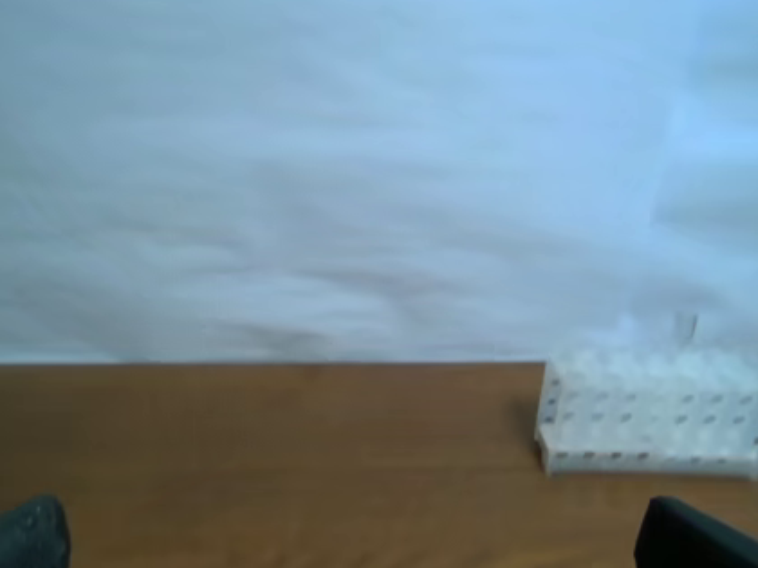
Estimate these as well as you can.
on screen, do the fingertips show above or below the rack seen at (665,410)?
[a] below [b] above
a
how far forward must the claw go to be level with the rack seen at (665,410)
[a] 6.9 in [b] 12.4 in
b
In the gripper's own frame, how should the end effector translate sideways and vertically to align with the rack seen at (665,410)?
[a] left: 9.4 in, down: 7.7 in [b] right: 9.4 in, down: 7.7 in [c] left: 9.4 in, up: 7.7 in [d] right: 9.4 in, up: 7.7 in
b
